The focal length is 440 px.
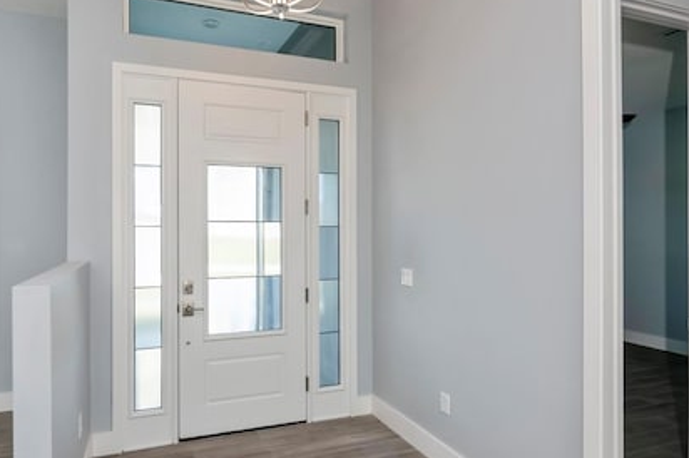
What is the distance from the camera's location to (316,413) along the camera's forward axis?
10.8 ft

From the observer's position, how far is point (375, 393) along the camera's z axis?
3477mm

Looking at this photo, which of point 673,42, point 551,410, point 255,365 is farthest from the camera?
point 673,42

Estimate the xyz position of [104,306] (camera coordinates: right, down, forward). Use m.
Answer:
(-1.51, 0.49, 2.57)

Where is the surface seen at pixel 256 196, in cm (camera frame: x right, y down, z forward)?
(-64, -23, 310)

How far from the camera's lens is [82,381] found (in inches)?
90.6

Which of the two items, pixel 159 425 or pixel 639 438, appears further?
pixel 639 438

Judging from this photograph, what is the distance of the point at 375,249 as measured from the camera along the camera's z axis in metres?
3.45

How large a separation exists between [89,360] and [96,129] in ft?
4.70

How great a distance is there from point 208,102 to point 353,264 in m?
1.58

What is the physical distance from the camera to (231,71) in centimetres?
296

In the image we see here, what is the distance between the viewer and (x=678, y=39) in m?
4.04

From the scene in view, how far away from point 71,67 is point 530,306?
9.41 ft

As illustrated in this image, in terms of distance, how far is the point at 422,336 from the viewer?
9.78ft

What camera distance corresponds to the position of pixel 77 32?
250 centimetres

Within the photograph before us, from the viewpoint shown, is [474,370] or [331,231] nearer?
[474,370]

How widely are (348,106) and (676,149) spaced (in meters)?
4.57

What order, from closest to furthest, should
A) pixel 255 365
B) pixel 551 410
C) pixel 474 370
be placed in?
1. pixel 551 410
2. pixel 474 370
3. pixel 255 365

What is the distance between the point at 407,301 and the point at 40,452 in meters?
2.27

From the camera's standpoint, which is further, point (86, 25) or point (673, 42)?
point (673, 42)

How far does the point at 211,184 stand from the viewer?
2939 millimetres

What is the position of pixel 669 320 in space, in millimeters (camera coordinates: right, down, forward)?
(3690, 1060, 5919)

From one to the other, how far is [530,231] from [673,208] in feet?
15.5
